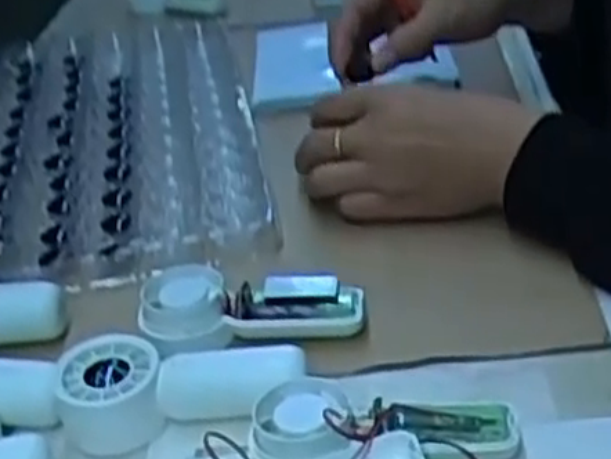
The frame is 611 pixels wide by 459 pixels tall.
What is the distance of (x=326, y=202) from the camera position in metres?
0.593

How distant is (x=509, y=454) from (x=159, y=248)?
0.247 meters

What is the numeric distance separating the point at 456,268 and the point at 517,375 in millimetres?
95

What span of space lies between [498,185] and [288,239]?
123mm

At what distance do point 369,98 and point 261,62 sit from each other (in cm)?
20.7

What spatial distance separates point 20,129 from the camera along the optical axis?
29.71 inches

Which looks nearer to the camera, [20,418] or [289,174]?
[20,418]

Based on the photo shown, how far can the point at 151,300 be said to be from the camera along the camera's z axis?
506 mm

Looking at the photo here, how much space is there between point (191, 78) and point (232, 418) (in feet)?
1.327

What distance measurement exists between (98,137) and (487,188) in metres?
0.296

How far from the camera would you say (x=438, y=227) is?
572mm

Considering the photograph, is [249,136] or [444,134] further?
[249,136]

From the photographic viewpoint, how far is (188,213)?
24.15 inches

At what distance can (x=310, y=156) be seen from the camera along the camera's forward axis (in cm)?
60.6

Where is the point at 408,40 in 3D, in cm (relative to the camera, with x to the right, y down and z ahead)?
(6.9, -12.6, 67.8)

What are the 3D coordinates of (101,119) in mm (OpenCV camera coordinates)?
(-146, -79, 747)

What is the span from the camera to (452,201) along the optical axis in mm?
565

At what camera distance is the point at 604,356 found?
46.5 cm

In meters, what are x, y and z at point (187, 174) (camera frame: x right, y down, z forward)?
(-0.075, -0.035, 0.660)

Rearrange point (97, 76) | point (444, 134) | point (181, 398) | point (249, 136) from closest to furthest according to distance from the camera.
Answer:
point (181, 398) < point (444, 134) < point (249, 136) < point (97, 76)

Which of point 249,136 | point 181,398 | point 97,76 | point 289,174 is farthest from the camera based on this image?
point 97,76

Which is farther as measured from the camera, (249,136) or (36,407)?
(249,136)

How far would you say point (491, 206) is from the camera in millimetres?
561
